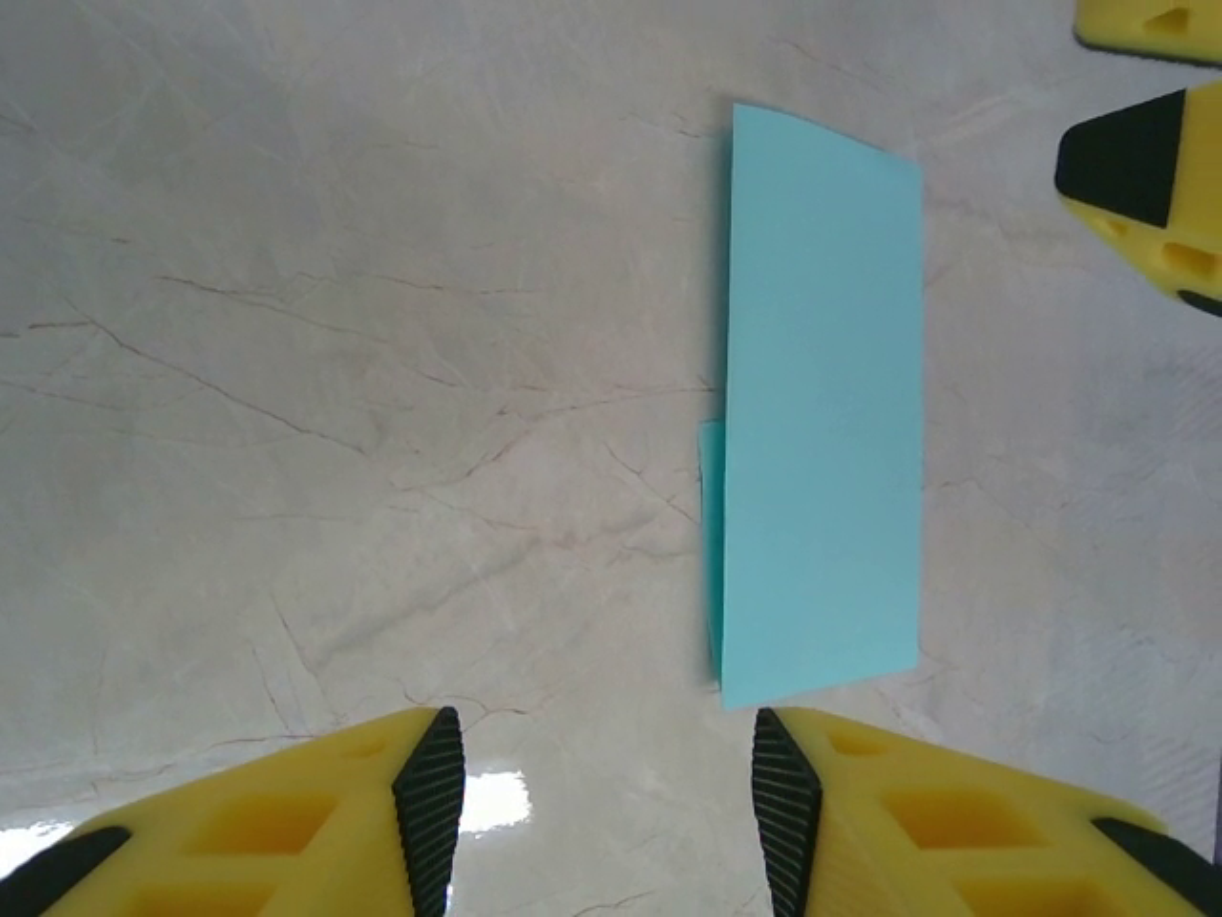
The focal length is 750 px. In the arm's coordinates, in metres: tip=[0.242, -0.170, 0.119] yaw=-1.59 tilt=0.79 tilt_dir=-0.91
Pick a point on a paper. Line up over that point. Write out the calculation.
Paper: pixel (821, 554)
Spot straight below the gripper: (332, 616)
Gap right in the image: about 0.178 m
Gap up in the image: about 0.001 m
Image right, in the arm's axes = (cos(yaw), sin(yaw)) = (cos(-1.59), sin(-1.59)) = (-0.019, -1.000)
Image up, in the arm's axes = (-sin(yaw), cos(yaw)) = (1.000, -0.019)
Move = gap right * image right + gap up * image up = 0.178 * (-0.019, -1.000) + 0.001 * (1.000, -0.019) = (-0.002, -0.178) m
Goal = tip + move = (0.242, -0.170) + (-0.002, -0.178) = (0.240, -0.348) m
Distance to move = sqrt((-0.002)^2 + (-0.178)^2) = 0.178 m
Already lined up (within 0.02 m)? 0.178 >= 0.02, so no
